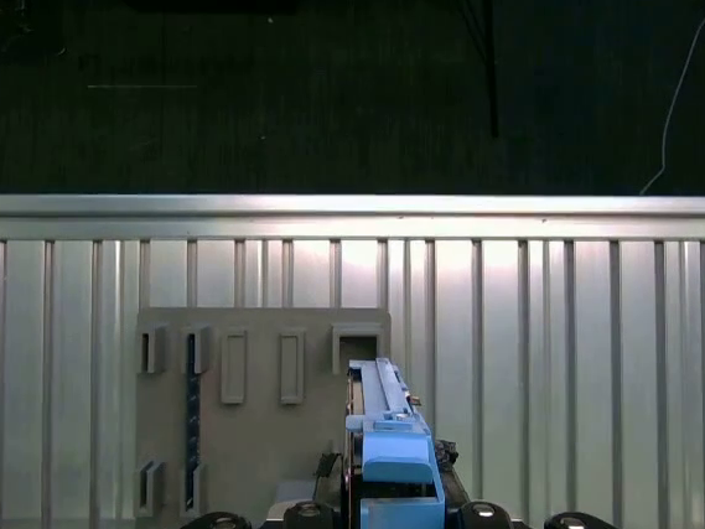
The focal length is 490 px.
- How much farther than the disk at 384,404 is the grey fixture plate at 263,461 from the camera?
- 21 cm
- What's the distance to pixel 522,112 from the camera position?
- 125 cm
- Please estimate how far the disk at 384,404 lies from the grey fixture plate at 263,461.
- 25 cm
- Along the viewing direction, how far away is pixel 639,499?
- 41 cm
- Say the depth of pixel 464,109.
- 124 cm
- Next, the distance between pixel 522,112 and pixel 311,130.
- 54 cm
